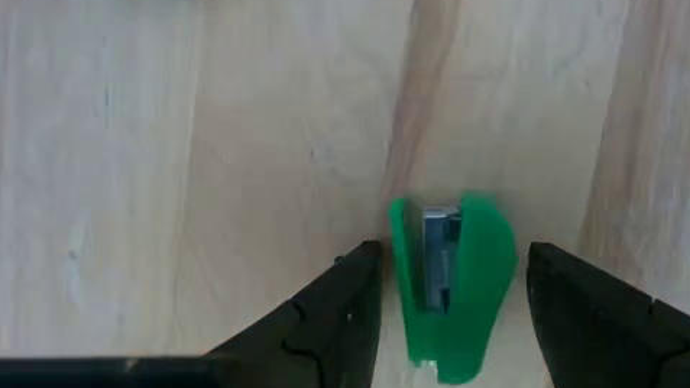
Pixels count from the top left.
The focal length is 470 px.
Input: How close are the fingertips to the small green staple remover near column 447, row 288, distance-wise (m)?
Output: 0.012
